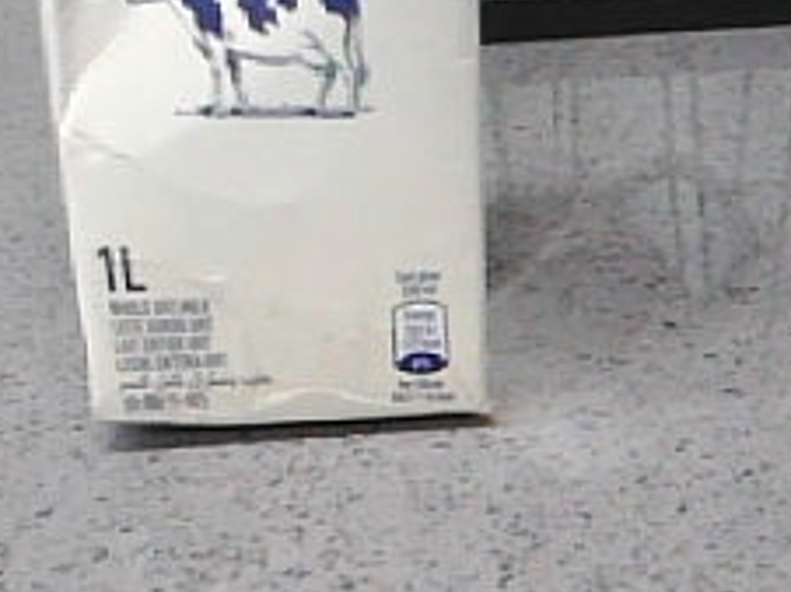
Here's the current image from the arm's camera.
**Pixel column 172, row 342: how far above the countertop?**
2.2 cm

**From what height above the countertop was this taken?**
14.5 cm

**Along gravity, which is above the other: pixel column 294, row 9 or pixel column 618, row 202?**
pixel column 294, row 9

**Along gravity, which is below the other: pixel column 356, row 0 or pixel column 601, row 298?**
pixel column 601, row 298

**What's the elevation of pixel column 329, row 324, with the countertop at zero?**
2.3 cm

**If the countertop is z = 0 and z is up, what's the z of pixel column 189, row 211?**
4.7 cm

